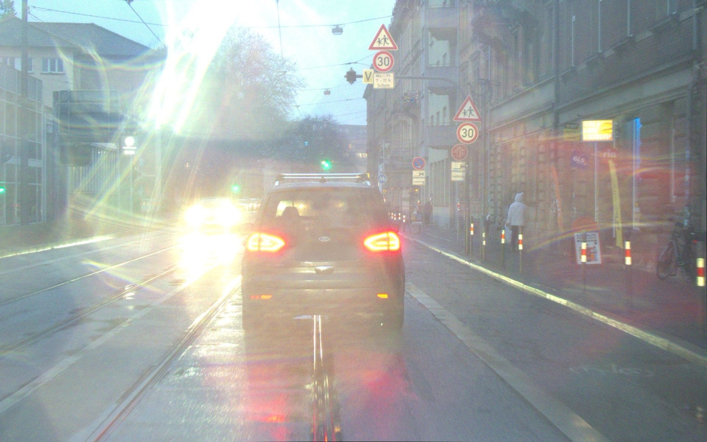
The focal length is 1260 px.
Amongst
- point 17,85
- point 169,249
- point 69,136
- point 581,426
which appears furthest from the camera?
point 69,136

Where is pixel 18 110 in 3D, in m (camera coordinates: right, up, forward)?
(-14.21, 4.49, 53.90)

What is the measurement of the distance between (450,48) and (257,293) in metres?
22.9

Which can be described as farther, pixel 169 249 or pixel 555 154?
pixel 555 154

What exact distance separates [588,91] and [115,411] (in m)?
25.1

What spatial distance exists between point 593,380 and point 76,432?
5.04 meters

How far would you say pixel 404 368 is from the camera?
517 inches

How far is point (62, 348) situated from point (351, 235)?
3164 mm

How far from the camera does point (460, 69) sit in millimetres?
35124

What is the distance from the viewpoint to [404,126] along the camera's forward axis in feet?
116

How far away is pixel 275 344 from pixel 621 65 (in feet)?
59.4

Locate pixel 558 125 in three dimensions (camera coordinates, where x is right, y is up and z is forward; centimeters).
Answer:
(604, 262, 3675)

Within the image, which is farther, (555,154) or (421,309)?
(555,154)

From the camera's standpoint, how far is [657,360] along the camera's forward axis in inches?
509

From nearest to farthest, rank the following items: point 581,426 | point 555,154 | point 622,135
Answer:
point 581,426
point 622,135
point 555,154

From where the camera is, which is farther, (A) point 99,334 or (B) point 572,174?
(B) point 572,174

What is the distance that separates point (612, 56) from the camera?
29480 mm

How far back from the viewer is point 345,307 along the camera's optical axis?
518 inches

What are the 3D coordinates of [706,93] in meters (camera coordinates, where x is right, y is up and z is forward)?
(6.24, 2.15, 22.16)

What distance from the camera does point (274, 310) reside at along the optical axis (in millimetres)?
13132

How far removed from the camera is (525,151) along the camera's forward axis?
1670 inches

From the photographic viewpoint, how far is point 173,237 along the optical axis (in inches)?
515

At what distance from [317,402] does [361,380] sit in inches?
19.9
